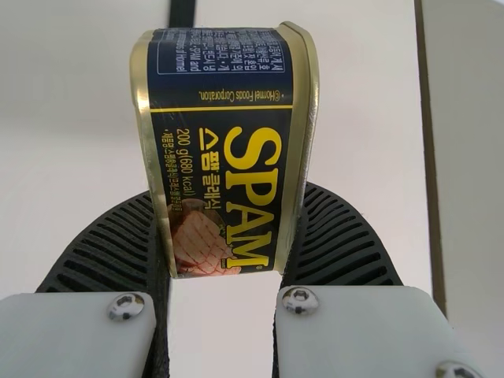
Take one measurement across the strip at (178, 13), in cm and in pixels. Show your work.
True size ≈ 2.4 cm
Edge pixels: (168, 13), (194, 13)
Apparent size = 194 - 168 = 26 px
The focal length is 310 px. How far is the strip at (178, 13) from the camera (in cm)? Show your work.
Depth = focal length * true size / apparent size = 310 * 2.4 / 26 = 28.6 cm
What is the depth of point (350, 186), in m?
0.331
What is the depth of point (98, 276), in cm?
7.5
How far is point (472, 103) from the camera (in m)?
0.433
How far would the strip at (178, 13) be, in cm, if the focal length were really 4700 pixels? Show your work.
Depth = focal length * true size / apparent size = 4700 * 2.4 / 26 = 433.8 cm
